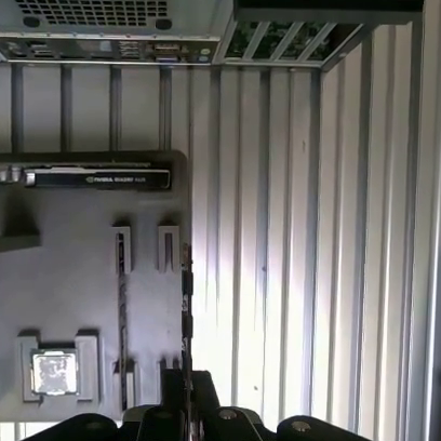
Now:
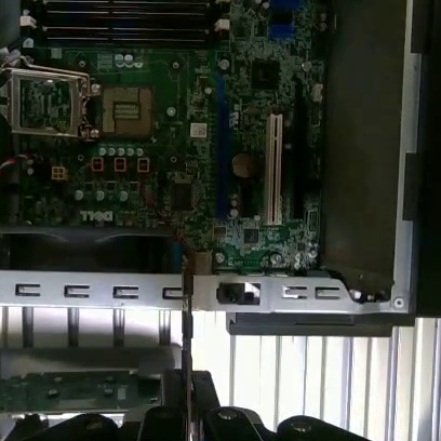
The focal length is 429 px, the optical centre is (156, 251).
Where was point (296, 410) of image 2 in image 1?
[309, 221]
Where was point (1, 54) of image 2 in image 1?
out of view
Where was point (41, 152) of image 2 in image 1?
out of view
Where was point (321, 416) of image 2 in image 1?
[336, 229]
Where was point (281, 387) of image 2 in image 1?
[292, 195]
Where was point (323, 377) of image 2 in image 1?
[337, 185]
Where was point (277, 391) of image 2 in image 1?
[287, 200]
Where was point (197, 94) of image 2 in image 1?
out of view
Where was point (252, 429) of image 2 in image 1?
on the gripper
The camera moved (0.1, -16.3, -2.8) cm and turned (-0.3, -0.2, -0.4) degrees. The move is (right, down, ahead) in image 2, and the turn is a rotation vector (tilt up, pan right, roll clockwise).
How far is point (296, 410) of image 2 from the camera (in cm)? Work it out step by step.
Same point in image 1: (309, 221)
Lens distortion: small
Corrected for the turn = (309, 221) rotated by (0.3, 0.2, 0.4) degrees = (311, 220)
Parallax in y = 220 - 410 = -190 px
Pixels from centre = 220 - 251 = -31 px
Depth = (focal length * move down - pixels from centre * move ahead) / parallax = (429 * (-16.3) - (-31) * (-2.8)) / (-190) = (-6992.7 - 86.8) / (-190) = -7079.5 / (-190) = 37.3 cm
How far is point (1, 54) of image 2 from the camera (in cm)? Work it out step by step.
Same point in image 1: out of view, so can't triangulate
Depth by eye ≈ 33.6 cm
